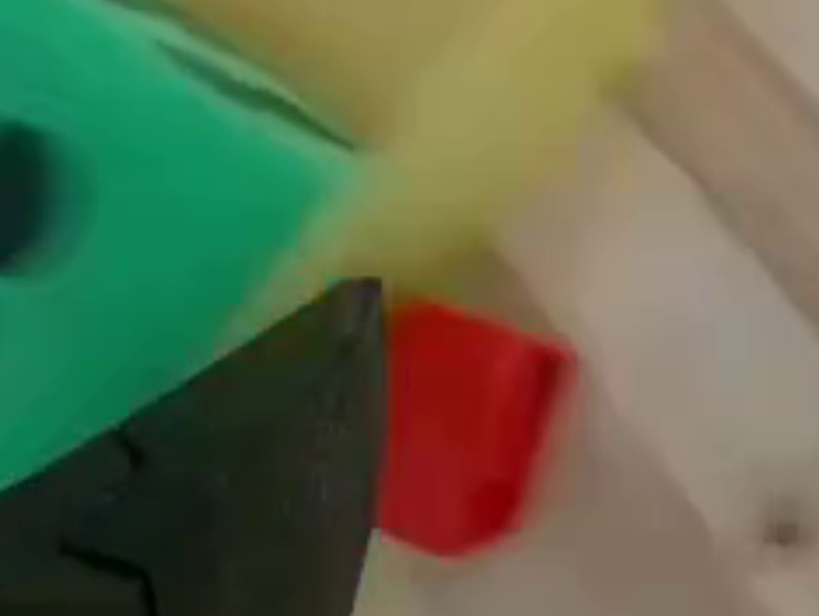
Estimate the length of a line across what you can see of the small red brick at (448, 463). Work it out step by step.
Real span ≈ 3.5 cm
Edges: (424, 549), (489, 320)
Span in pixels = √((489 − 424)² + (549 − 320)²) = 238 px
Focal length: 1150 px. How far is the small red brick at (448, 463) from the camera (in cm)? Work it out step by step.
Distance from the camera = focal length × real span / span in pixels = 1150 × 3.5 / 238 = 16.9 cm
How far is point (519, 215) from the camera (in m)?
0.193
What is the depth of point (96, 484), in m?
0.067
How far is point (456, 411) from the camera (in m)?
0.159
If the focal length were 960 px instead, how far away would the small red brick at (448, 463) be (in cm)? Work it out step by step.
Distance from the camera = focal length × real span / span in pixels = 960 × 3.5 / 238 = 14.1 cm
